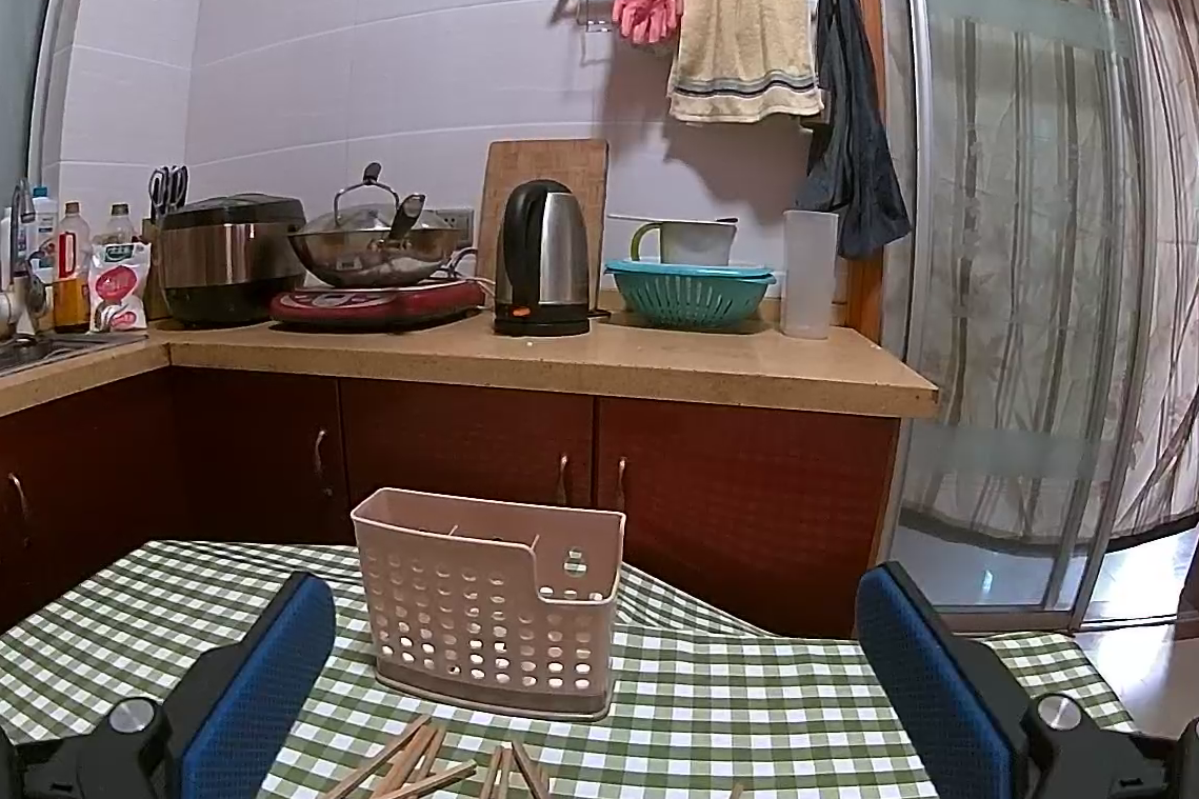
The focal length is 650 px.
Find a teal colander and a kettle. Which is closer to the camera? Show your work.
Teal colander: at (666, 293), depth ≈ 101.4 cm
Kettle: at (543, 236), depth ≈ 90.2 cm
Compare the depths: 90.2 < 101.4
Closer to the camera: kettle
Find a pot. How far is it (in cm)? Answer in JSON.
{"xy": [374, 245], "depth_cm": 97.3}
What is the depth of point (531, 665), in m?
0.419
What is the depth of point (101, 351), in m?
0.796
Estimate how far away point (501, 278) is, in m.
0.937
